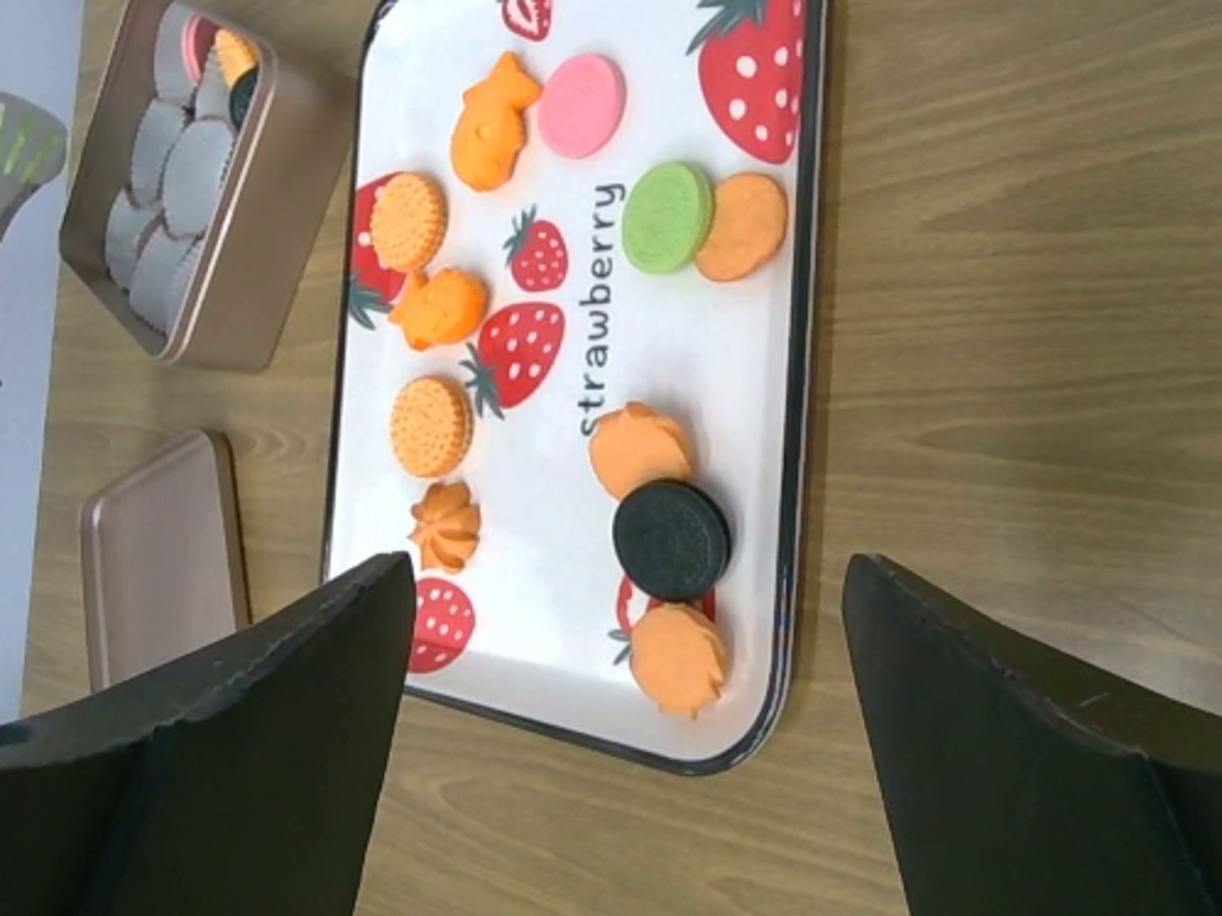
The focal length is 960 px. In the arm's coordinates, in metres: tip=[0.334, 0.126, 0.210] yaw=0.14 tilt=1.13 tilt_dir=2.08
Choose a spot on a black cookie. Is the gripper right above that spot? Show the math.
Black cookie: pixel (672, 530)
Spot straight below the gripper: (1005, 530)
Offset right in the image ≈ -0.112 m
Offset up in the image ≈ 0.001 m
Image right, in the arm's axes = (cos(yaw), sin(yaw)) = (cos(0.14), sin(0.14)) = (0.990, 0.140)
Image up, in the arm's axes = (-sin(yaw), cos(yaw)) = (-0.140, 0.990)
Move = offset right × image right + offset up × image up = -0.112 × (0.990, 0.140) + 0.001 × (-0.140, 0.990) = (-0.111, -0.015) m
New position = tip + move = (0.334, 0.126) + (-0.111, -0.015) = (0.223, 0.111) m
Length of the move = √((-0.111)² + (-0.015)²) = 0.112 m
Lined up (within 0.02 m)? 0.112 ≥ 0.02, so no
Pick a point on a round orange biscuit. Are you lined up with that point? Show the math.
Round orange biscuit: pixel (432, 412)
Spot straight below the gripper: (1005, 530)
Offset right in the image ≈ -0.254 m
Offset up in the image ≈ 0.056 m
Image right, in the arm's axes = (cos(yaw), sin(yaw)) = (cos(0.14), sin(0.14)) = (0.990, 0.140)
Image up, in the arm's axes = (-sin(yaw), cos(yaw)) = (-0.140, 0.990)
Move = offset right × image right + offset up × image up = -0.254 × (0.990, 0.140) + 0.056 × (-0.140, 0.990) = (-0.259, 0.020) m
New position = tip + move = (0.334, 0.126) + (-0.259, 0.020) = (0.075, 0.146) m
Length of the move = √((-0.259)² + 0.020²) = 0.260 m
Lined up (within 0.02 m)? 0.260 ≥ 0.02, so no
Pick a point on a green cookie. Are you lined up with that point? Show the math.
Green cookie: pixel (664, 224)
Spot straight below the gripper: (1005, 530)
Offset right in the image ≈ -0.119 m
Offset up in the image ≈ 0.120 m
Image right, in the arm's axes = (cos(yaw), sin(yaw)) = (cos(0.14), sin(0.14)) = (0.990, 0.140)
Image up, in the arm's axes = (-sin(yaw), cos(yaw)) = (-0.140, 0.990)
Move = offset right × image right + offset up × image up = -0.119 × (0.990, 0.140) + 0.120 × (-0.140, 0.990) = (-0.135, 0.102) m
New position = tip + move = (0.334, 0.126) + (-0.135, 0.102) = (0.199, 0.228) m
Length of the move = √((-0.135)² + 0.102²) = 0.169 m
Lined up (within 0.02 m)? 0.169 ≥ 0.02, so no
